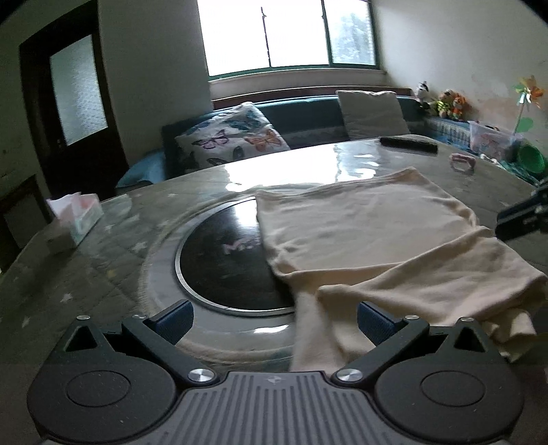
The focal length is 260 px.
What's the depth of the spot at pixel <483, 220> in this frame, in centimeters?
27 cm

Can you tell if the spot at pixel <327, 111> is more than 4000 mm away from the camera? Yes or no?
No

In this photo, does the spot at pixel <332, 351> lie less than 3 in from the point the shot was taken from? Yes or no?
No

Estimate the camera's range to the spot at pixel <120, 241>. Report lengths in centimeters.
34 cm

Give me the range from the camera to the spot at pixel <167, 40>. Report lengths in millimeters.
1289 mm

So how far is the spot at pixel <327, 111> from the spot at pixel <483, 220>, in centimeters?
180 cm

